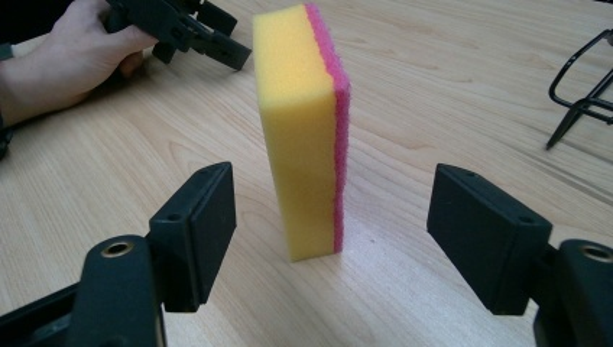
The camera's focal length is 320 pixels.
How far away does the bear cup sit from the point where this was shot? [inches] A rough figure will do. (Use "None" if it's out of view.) None
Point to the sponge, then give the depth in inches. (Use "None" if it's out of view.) 304,130, 4 inches
